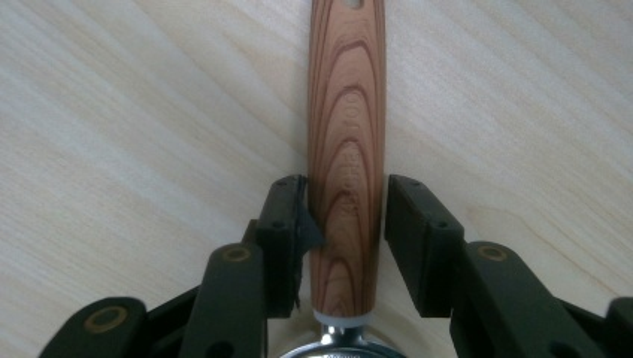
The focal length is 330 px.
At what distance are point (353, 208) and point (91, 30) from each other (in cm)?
10.3

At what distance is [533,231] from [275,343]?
10.8 centimetres

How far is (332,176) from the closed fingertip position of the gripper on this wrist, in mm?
24

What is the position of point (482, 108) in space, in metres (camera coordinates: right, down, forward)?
(0.059, -0.025, 0.115)

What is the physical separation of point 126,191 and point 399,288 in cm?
11.2

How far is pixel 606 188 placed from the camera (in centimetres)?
12.2

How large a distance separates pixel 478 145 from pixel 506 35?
0.038m

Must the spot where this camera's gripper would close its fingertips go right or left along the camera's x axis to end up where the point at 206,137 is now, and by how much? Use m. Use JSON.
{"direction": "left", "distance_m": 0.047}

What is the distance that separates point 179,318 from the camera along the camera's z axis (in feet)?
0.215

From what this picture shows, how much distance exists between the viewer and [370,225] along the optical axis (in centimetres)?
9.3

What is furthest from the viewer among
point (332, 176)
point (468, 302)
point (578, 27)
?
point (578, 27)

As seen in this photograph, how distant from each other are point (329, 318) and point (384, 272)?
39 mm

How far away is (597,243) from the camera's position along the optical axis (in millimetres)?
127

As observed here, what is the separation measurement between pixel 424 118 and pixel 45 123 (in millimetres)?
133

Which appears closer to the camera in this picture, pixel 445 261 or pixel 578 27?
pixel 445 261

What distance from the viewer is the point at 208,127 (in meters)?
0.114

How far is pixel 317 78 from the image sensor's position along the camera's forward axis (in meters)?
0.086

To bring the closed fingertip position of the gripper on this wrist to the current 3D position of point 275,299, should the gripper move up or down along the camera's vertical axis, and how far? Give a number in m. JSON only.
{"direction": "down", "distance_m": 0.021}

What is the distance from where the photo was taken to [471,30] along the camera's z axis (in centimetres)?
10.9

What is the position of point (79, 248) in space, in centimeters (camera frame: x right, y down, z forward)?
(-9.0, 2.7, 12.3)

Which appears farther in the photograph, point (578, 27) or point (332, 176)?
point (578, 27)

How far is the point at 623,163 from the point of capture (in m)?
0.120

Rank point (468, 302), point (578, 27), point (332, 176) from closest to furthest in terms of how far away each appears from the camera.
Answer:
point (468, 302) → point (332, 176) → point (578, 27)

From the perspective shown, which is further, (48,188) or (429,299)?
(48,188)

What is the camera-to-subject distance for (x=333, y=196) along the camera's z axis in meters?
0.090

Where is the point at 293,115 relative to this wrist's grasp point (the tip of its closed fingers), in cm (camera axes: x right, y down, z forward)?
(-1.7, -2.9, 0.1)

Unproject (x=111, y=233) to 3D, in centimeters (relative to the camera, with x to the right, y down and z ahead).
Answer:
(-7.7, 2.1, 12.2)
